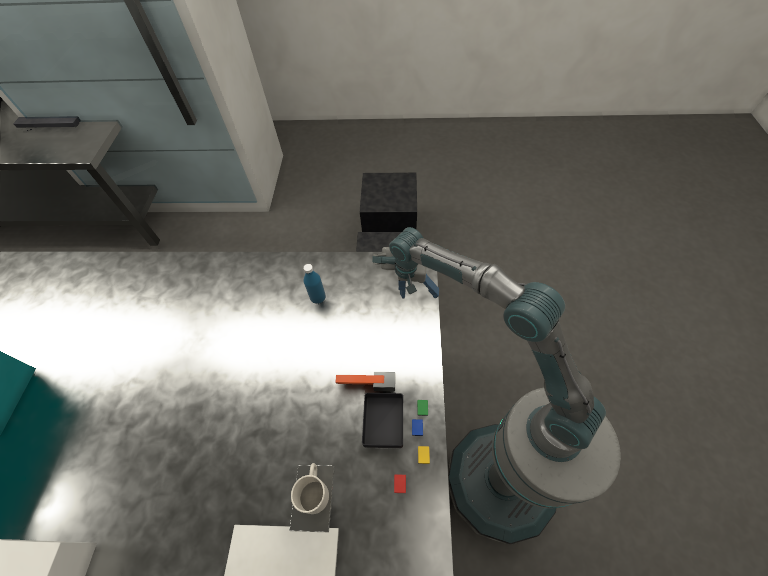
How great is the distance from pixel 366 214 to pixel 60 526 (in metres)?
2.059

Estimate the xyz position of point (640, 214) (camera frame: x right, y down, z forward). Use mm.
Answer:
(1997, -572, 3082)

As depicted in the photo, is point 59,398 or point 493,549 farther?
point 493,549

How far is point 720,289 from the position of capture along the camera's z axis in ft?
8.832

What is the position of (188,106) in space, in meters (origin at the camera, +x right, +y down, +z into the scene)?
(-1.198, -1.112, 2.426)

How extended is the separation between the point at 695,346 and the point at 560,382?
84.34 inches

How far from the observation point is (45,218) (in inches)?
113.13

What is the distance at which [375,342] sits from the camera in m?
1.585

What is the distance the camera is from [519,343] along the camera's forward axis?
8.302 feet

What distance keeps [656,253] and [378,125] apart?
2.597 m

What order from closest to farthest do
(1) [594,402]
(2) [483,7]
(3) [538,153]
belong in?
1. (1) [594,402]
2. (2) [483,7]
3. (3) [538,153]

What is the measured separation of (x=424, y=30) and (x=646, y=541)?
3.676 metres

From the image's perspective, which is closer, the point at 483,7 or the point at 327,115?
the point at 483,7

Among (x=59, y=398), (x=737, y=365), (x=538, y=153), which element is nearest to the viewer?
(x=59, y=398)

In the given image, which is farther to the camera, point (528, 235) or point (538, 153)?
point (538, 153)

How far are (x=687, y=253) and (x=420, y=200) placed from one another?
6.534 ft

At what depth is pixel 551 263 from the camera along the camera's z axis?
2860 millimetres

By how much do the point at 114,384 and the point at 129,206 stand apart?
1.669 meters

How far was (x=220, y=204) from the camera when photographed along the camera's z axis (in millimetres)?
3189

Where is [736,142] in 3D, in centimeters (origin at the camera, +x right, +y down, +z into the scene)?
(311.3, -128.5, 349.5)

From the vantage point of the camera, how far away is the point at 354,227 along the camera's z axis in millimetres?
3117

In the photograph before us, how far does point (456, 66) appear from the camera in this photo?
342.6 cm

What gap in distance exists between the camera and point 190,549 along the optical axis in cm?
122.6
